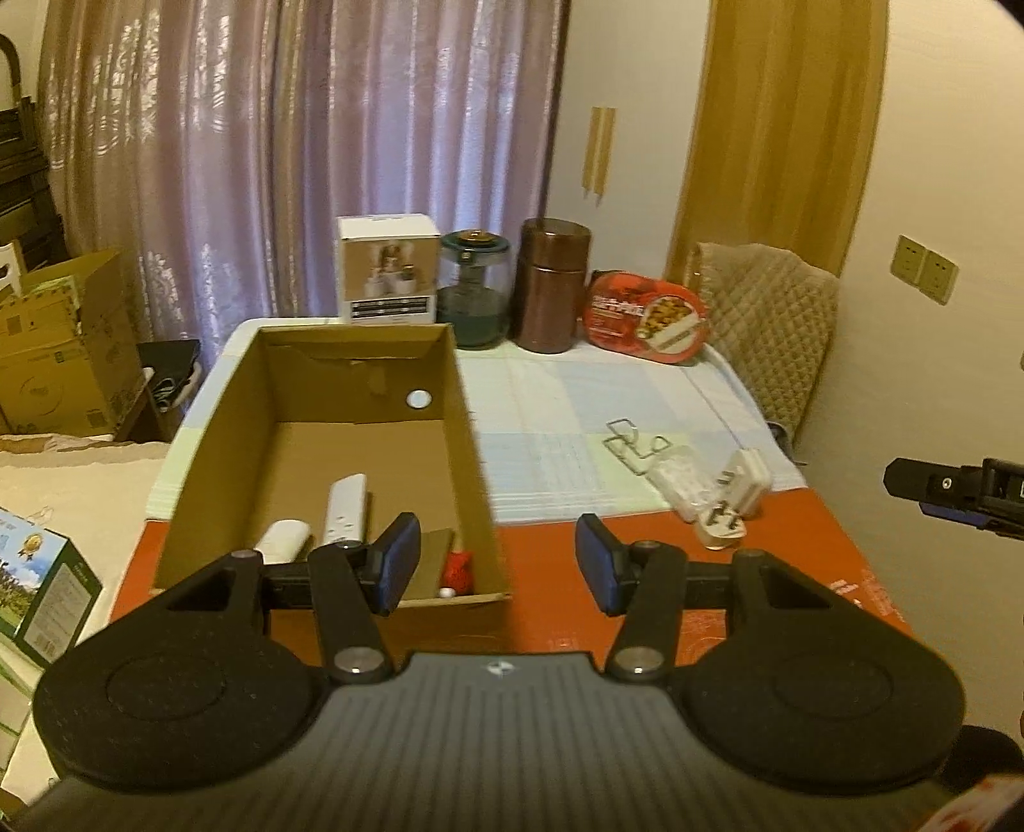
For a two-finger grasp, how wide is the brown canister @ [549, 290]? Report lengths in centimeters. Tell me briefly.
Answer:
The width of the brown canister @ [549, 290] is 10.8 centimeters.
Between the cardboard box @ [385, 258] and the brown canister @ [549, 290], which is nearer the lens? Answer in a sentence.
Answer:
Between the cardboard box @ [385, 258] and the brown canister @ [549, 290], the nearer to the camera turns out to be the cardboard box.
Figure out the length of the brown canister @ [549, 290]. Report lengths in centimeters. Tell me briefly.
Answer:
Along its longest axis, the brown canister @ [549, 290] measures 21.0 centimeters.
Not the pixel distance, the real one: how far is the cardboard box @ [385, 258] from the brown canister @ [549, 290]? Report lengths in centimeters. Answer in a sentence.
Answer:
The cardboard box @ [385, 258] and the brown canister @ [549, 290] are 24.7 centimeters apart.
